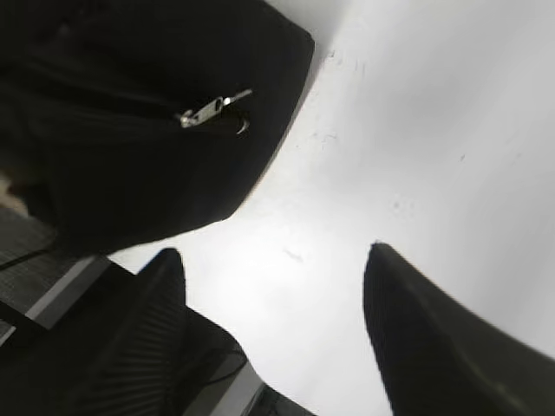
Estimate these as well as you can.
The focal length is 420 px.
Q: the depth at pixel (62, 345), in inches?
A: 2.9
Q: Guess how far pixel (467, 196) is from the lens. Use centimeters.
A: 27.0
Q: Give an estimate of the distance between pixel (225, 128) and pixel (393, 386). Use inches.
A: 6.0
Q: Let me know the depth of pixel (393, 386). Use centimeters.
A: 10.0
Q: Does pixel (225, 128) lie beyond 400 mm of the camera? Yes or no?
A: no
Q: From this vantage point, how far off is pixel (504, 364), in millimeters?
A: 67
